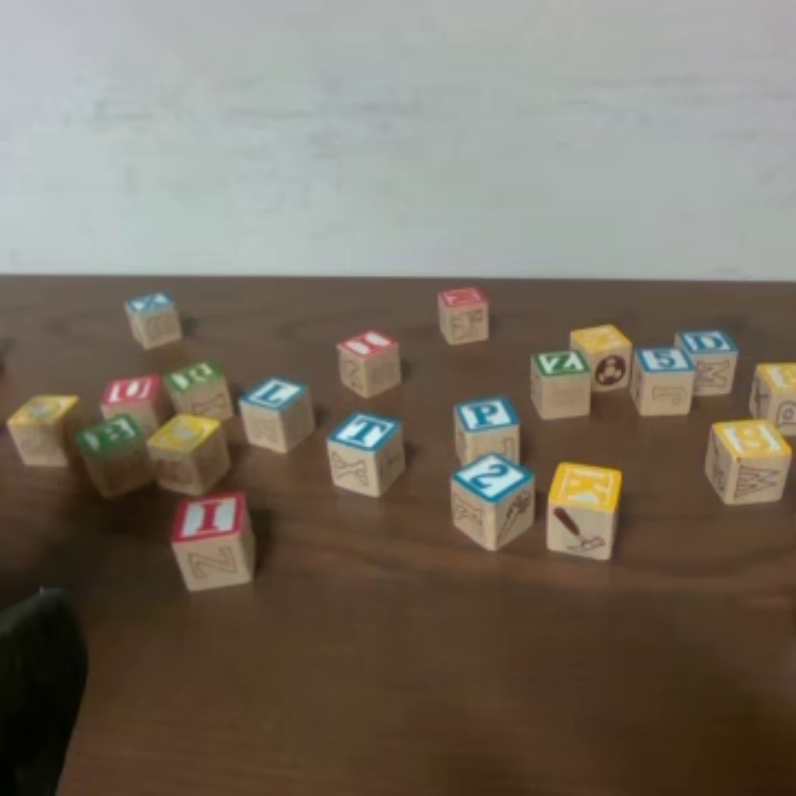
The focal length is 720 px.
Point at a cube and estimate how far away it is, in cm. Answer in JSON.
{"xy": [582, 520], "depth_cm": 32.4}
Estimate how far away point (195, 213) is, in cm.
63.6
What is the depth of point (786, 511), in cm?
35.4
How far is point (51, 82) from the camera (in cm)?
59.4
